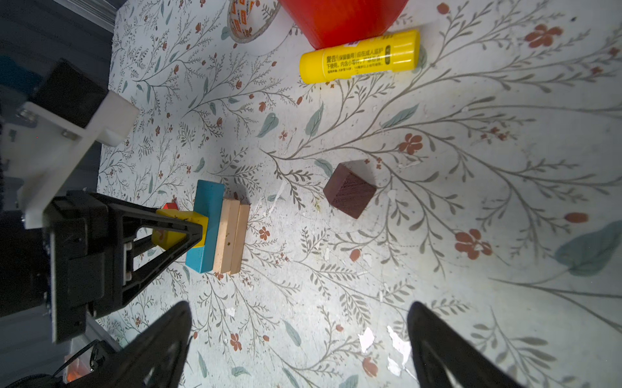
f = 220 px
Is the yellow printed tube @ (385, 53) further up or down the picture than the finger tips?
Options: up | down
up
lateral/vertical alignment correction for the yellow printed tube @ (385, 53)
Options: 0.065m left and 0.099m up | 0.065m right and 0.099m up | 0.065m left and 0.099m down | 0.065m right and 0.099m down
0.065m right and 0.099m up
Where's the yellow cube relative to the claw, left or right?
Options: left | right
left
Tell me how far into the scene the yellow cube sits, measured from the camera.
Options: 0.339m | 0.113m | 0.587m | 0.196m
0.196m
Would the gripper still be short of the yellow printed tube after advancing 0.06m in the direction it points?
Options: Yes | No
Yes
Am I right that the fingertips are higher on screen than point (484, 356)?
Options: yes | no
yes
